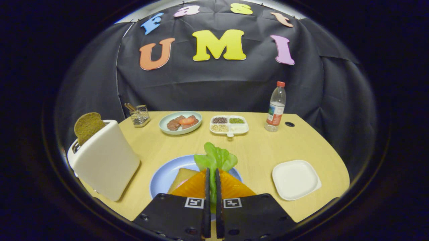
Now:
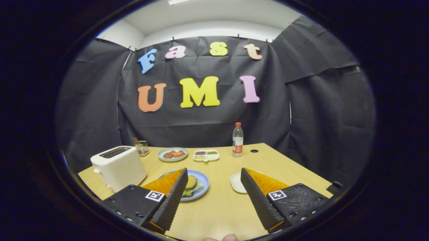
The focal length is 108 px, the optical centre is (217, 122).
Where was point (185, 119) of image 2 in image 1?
[199, 74]
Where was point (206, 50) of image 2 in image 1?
[226, 8]
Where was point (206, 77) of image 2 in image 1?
[227, 29]
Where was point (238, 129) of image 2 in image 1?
[280, 90]
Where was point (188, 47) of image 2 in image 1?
[202, 6]
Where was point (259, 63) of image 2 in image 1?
[290, 29]
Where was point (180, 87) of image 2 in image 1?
[193, 39]
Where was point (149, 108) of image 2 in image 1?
[152, 65]
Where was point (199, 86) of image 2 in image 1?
[218, 38]
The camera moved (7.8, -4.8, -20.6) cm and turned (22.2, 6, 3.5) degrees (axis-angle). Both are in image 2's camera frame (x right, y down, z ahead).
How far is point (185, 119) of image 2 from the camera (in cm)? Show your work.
In image 1: (199, 74)
Lens distortion: too large to triangulate
Depth ≈ 93.5 cm
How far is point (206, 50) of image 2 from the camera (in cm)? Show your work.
In image 1: (226, 8)
Lens distortion: too large to triangulate
Depth ≈ 87.9 cm
